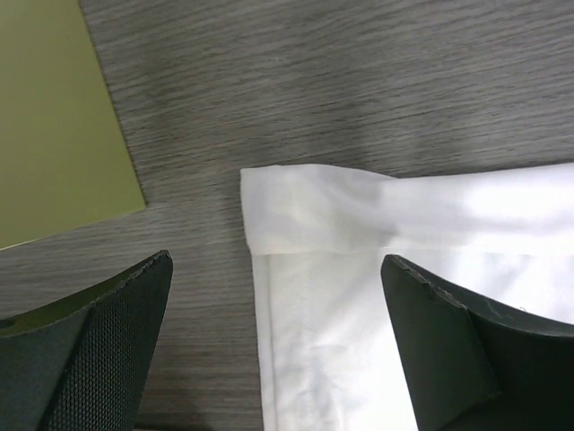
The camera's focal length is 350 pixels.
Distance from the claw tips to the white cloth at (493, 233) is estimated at 94 millimeters.
